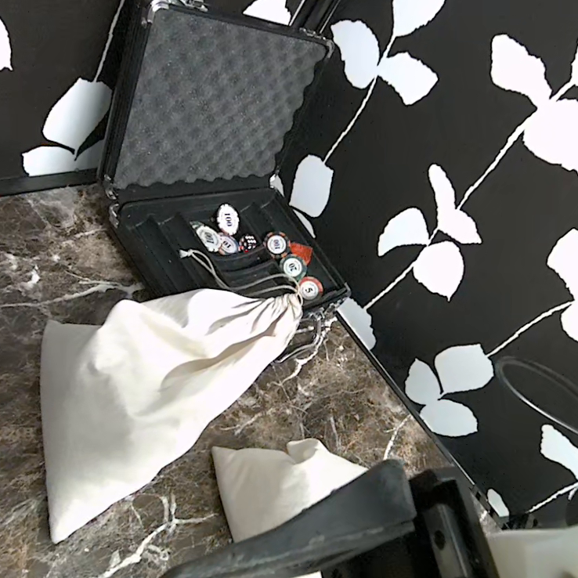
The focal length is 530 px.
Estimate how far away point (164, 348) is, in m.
0.481
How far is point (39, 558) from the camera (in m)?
0.411
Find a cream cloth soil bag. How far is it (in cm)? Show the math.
Position in the image: (140, 380)
Edges: (107, 316), (192, 444)
Size in the image = sqrt((192 - 107)^2 + (444 - 316)^2) = 154 px
Real size ≈ 12.6 cm
Depth = focal length * real size / size in the image = 530 * 12.6 / 154 = 43.4 cm
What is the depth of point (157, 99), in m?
0.570
